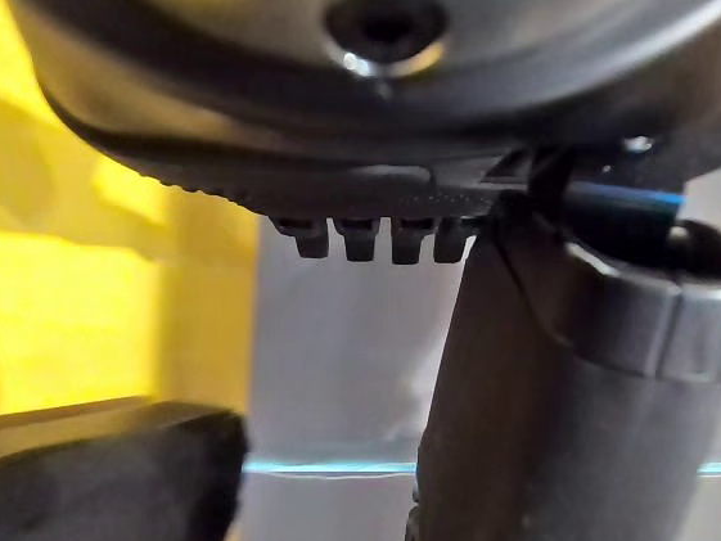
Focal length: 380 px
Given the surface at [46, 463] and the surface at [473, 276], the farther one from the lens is the surface at [46, 463].
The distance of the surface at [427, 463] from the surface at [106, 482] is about ten centimetres.
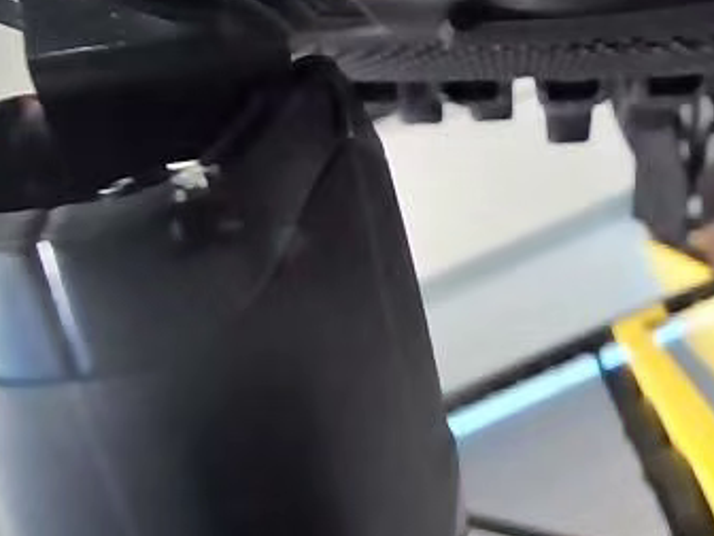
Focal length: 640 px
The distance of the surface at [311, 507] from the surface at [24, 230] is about four centimetres.
